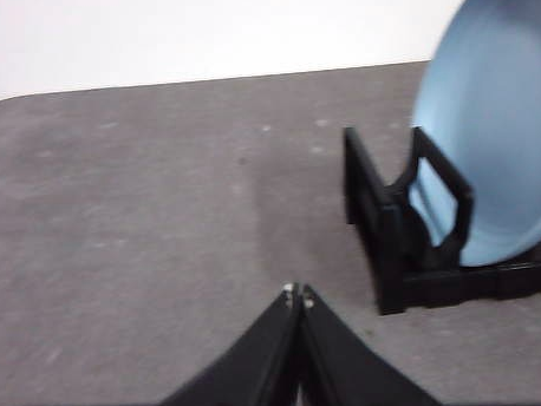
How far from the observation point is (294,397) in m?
0.117

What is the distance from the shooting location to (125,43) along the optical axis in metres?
0.750

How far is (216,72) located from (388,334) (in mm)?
554

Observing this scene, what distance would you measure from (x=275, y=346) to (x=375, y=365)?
18 millimetres

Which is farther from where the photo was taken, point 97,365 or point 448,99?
point 448,99

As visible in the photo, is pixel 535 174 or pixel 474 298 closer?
pixel 535 174

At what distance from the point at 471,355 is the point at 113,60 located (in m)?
0.636

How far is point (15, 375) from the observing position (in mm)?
317

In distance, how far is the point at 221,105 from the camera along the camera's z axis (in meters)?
0.678

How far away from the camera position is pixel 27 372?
0.318 m

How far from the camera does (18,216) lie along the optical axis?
0.475 metres

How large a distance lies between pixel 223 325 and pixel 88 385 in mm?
82

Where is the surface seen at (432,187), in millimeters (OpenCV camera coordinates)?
(123, -12, 400)

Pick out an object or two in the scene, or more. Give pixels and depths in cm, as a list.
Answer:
- blue plate (519, 99): 34.4 cm

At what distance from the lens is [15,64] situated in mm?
752

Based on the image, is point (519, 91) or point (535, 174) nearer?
point (535, 174)

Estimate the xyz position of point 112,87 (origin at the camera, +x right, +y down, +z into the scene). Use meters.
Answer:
(-0.224, -0.165, 0.778)

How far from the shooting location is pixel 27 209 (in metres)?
0.486
